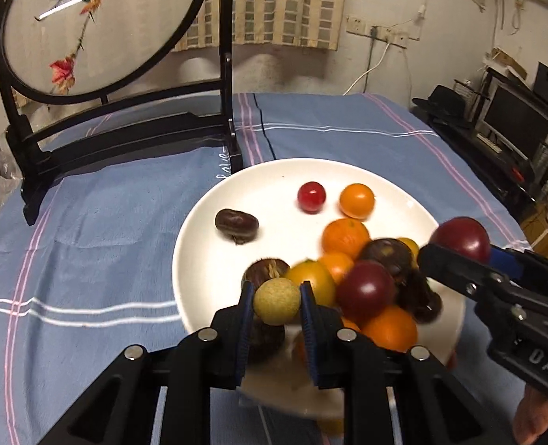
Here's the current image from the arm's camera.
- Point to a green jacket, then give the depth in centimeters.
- green jacket not found
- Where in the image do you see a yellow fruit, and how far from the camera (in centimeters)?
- <277, 300>, 10.6 cm
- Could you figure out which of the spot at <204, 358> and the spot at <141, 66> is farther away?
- the spot at <141, 66>
